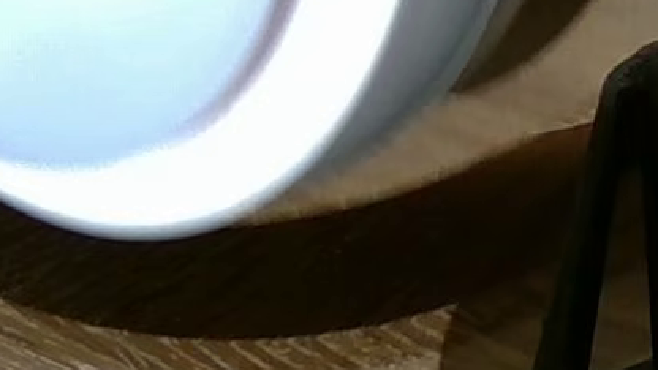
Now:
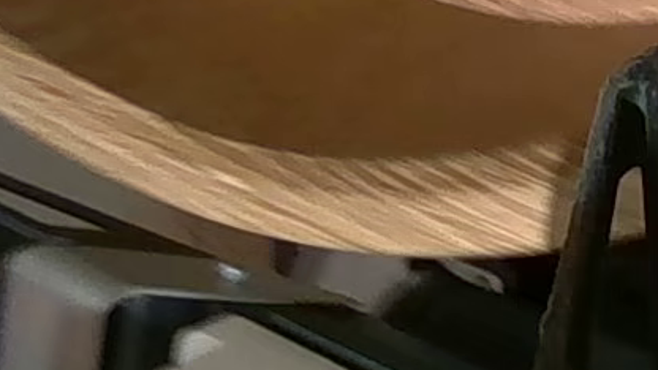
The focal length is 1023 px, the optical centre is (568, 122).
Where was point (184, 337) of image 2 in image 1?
out of view
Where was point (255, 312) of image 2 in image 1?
out of view
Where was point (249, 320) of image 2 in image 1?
out of view
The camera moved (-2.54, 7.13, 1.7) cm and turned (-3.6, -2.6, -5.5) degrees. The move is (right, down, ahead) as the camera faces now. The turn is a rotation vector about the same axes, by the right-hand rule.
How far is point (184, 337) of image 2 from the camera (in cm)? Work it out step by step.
Same point in image 1: out of view, so can't triangulate
Depth ≈ 40.5 cm
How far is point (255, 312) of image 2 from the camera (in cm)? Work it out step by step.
Same point in image 1: out of view, so can't triangulate
Depth ≈ 40.7 cm
